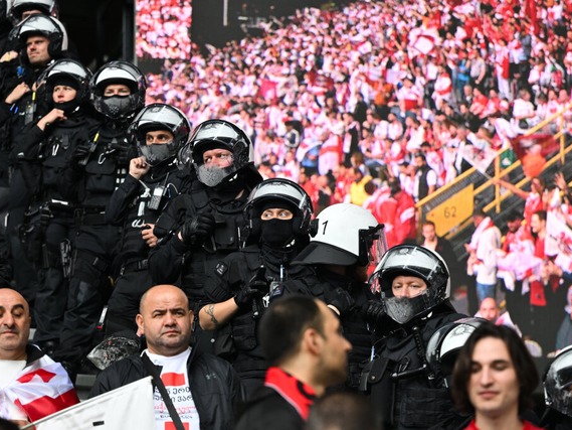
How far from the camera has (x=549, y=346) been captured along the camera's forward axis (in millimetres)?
23120

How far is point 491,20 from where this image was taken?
23645 mm

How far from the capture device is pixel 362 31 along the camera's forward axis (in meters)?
23.7

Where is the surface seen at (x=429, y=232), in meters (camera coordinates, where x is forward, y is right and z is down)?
(23.55, 1.27, 0.15)

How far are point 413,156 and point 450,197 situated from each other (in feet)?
1.62

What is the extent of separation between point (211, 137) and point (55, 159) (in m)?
2.70

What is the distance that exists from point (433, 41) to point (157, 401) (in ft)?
38.0

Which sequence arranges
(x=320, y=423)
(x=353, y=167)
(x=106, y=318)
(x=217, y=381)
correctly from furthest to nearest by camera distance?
(x=353, y=167) → (x=106, y=318) → (x=217, y=381) → (x=320, y=423)

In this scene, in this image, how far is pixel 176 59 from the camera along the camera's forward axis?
77.6ft

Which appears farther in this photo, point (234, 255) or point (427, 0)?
point (427, 0)

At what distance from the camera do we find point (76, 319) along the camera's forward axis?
17140 mm

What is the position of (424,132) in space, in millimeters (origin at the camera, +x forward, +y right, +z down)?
(23635, 1233, -732)

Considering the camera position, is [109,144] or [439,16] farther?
[439,16]

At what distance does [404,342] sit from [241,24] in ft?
34.8

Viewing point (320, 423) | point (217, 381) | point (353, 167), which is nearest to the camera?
point (320, 423)

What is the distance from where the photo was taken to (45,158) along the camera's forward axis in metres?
18.3

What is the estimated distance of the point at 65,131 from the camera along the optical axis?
18.2 m

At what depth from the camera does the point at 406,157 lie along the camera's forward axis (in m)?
23.6

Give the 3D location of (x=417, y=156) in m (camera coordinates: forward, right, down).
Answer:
(23.62, 1.17, -0.52)

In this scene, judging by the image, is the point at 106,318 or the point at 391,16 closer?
the point at 106,318

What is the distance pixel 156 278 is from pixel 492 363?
5.35m

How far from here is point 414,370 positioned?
42.9 feet

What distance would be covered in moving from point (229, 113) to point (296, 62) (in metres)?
0.75
